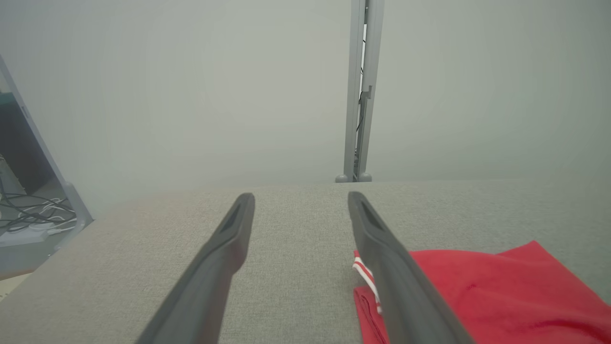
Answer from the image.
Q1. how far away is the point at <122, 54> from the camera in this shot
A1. Close to 58.4 centimeters.

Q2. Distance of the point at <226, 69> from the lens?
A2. Roughly 60.0 centimeters from the viewpoint.

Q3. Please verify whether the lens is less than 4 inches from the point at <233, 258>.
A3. Yes.

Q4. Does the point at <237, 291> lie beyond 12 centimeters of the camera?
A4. Yes.

